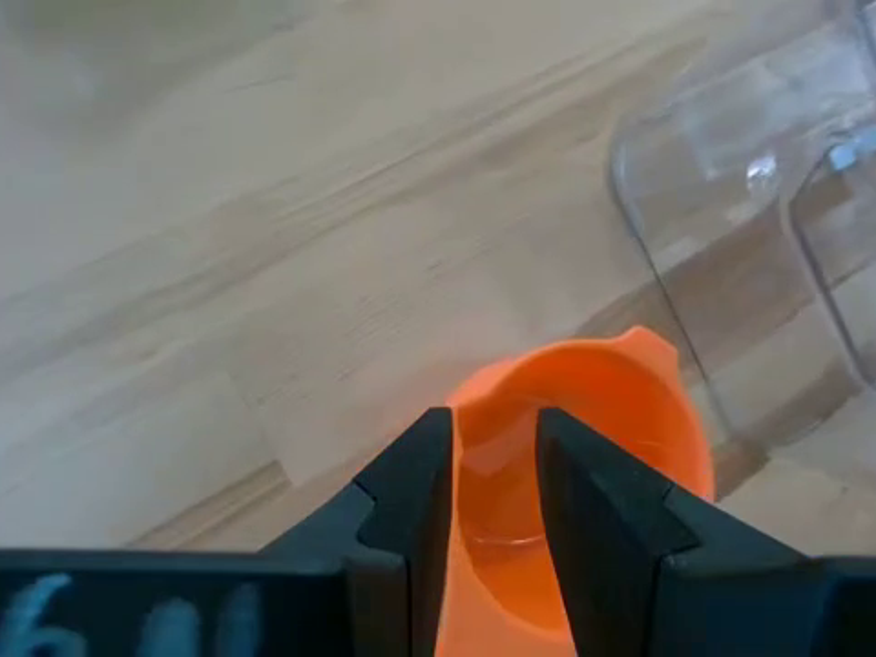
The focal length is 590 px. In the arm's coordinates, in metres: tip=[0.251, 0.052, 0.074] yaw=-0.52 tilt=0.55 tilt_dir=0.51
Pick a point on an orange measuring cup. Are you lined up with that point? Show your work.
Orange measuring cup: pixel (608, 380)
Where the gripper would land: (399, 421)
Offset right in the picture: about 0.053 m
Offset up in the picture: about 0.012 m
Picture right, in the arm's axes = (cos(yaw), sin(yaw)) = (cos(-0.52), sin(-0.52)) = (0.868, -0.497)
Picture up, in the arm's axes = (-sin(yaw), cos(yaw)) = (0.497, 0.868)
Move = offset right * picture right + offset up * picture up = 0.053 * (0.868, -0.497) + 0.012 * (0.497, 0.868) = (0.052, -0.016) m
New position = tip + move = (0.251, 0.052) + (0.052, -0.016) = (0.303, 0.036) m
Distance to move = sqrt(0.052^2 + (-0.016)^2) = 0.054 m
Lined up (within 0.02 m)? 0.054 >= 0.02, so no
